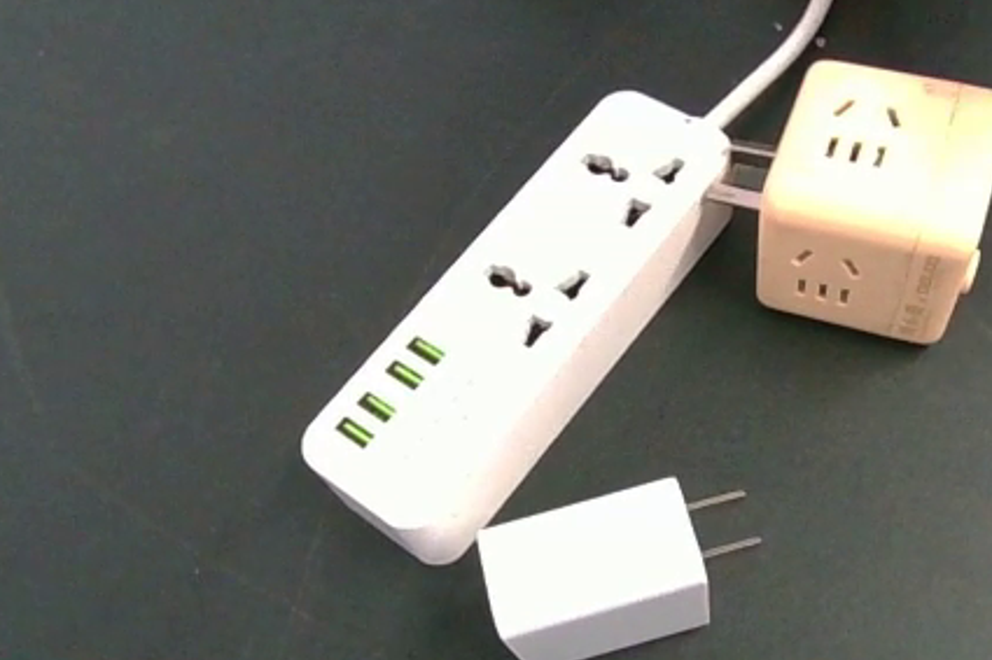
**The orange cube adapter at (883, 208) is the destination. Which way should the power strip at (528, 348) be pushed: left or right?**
right

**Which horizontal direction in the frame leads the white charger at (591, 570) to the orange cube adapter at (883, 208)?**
right

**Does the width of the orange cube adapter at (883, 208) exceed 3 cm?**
yes

